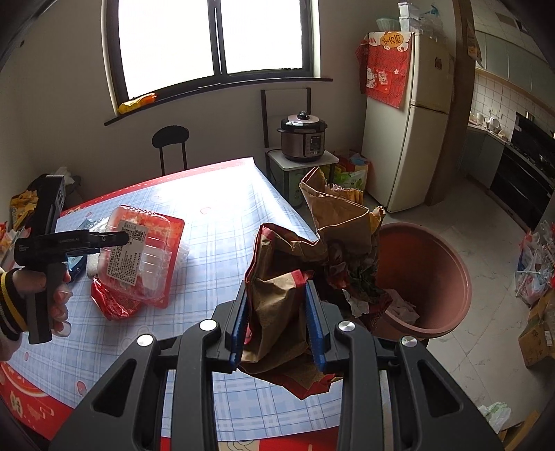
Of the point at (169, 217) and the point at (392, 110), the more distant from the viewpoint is the point at (392, 110).
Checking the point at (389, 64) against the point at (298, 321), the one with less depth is the point at (298, 321).
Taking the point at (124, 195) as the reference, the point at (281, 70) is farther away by 70 centimeters.
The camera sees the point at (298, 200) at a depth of 154 centimeters.
